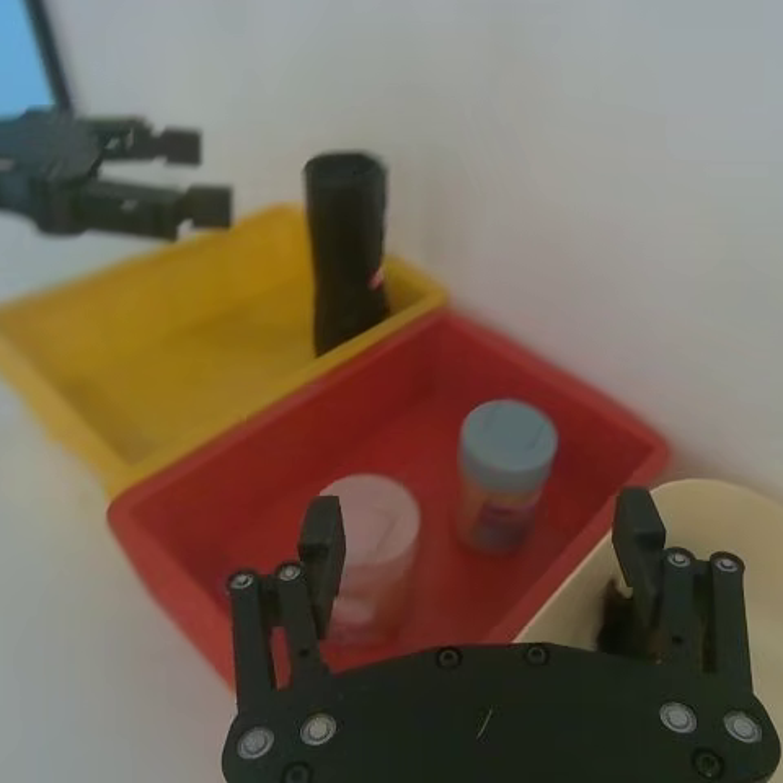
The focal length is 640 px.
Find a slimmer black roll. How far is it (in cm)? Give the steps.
Pixel: (346, 183)
Edge pixels: (312, 253), (382, 252)
Apparent size = √((382 − 312)² + (253 − 252)²) = 70 px
Real size ≈ 4.1 cm
Distance from the camera = focal length × real size ÷ apparent size = 640 × 4.1 ÷ 70 = 37.5 cm
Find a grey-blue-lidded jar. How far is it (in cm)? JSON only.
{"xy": [509, 441], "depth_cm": 32.5}
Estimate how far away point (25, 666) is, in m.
0.304
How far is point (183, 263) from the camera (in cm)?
45.6
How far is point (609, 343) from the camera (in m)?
0.373
